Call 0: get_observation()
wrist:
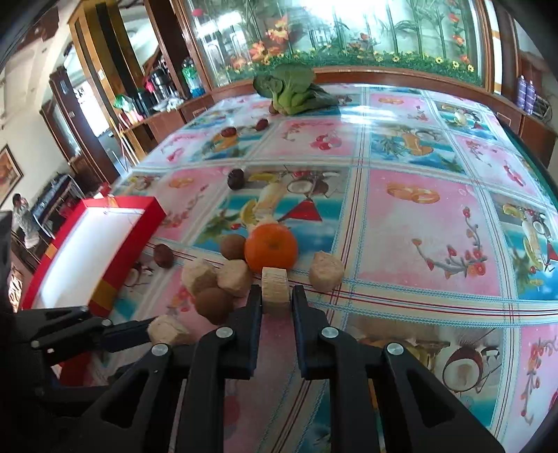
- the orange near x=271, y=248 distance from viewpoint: 13 centimetres.
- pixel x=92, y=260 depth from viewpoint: 21 centimetres.
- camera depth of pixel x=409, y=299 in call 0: 11 centimetres.
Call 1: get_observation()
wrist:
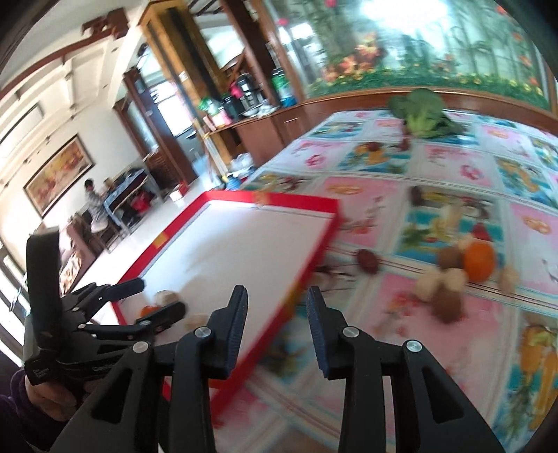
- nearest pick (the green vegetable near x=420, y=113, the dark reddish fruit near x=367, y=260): The dark reddish fruit.
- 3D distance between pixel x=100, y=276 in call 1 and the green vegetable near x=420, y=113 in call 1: 360 centimetres.
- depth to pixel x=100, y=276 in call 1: 232 centimetres.
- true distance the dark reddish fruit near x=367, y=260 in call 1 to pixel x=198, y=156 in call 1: 410 centimetres.
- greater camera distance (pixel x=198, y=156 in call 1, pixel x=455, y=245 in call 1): Pixel x=198, y=156 in call 1.
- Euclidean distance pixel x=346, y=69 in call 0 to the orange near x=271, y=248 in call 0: 118 centimetres.
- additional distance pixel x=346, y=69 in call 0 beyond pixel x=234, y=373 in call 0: 76 centimetres.
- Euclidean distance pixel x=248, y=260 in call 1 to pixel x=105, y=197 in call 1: 385 centimetres.
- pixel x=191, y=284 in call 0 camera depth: 13 centimetres.
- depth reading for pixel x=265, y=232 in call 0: 14 centimetres.
